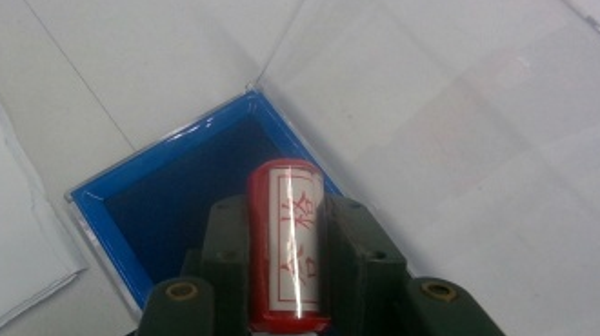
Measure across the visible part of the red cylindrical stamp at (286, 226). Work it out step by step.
Real size ≈ 4.0 cm
Edge pixels: (285, 160), (290, 332)
Size in pixels = √((290 - 285)² + (332 - 160)²) = 172 px
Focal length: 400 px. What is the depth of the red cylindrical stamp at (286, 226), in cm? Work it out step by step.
Depth = focal length × real size / size in pixels = 400 × 4.0 / 172 = 9.3 cm
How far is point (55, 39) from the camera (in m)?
0.177
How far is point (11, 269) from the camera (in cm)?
14.1
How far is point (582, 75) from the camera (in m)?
0.196
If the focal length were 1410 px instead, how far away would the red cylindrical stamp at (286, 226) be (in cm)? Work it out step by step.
Depth = focal length × real size / size in pixels = 1410 × 4.0 / 172 = 32.8 cm
